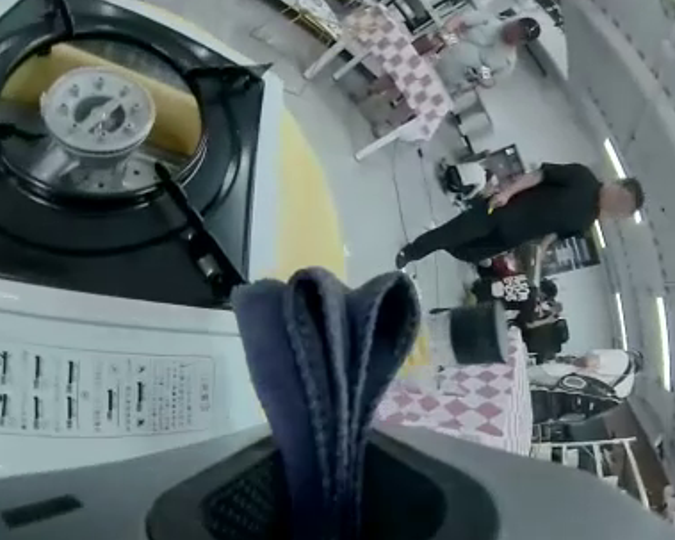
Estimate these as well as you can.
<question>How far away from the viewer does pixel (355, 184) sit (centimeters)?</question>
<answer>Roughly 191.3 centimeters.</answer>
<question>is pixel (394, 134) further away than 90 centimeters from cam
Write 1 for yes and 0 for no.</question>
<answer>1</answer>
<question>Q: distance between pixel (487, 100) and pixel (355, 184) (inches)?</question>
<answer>Best guess: 212.1 inches.</answer>
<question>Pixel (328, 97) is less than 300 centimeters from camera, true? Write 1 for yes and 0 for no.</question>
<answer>1</answer>
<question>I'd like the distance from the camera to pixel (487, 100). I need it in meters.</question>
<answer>I'd say 4.988 meters.</answer>
